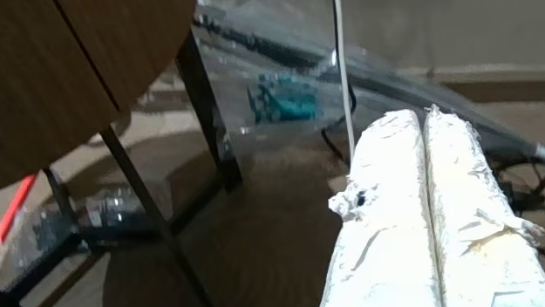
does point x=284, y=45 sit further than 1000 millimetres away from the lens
no
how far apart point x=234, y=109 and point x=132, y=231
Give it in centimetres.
23.4
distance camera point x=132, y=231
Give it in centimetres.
86.9
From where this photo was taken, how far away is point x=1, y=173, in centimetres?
39.8
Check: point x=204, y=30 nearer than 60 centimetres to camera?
no
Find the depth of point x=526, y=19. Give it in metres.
0.790
